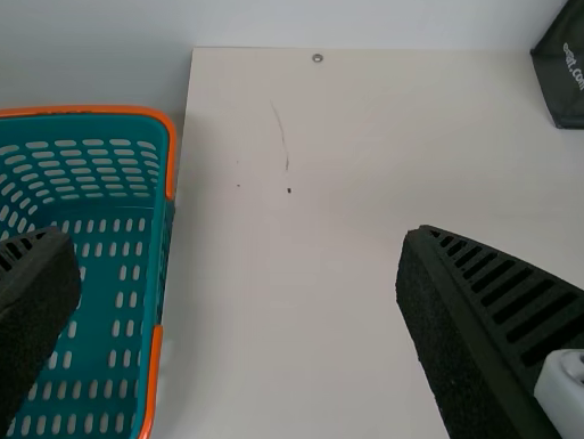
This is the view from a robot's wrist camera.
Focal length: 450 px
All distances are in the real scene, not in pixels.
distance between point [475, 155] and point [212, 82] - 13.7 inches.
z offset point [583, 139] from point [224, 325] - 4.6 inches.
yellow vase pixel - Not in the image.
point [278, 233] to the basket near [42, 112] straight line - 12.4 inches.
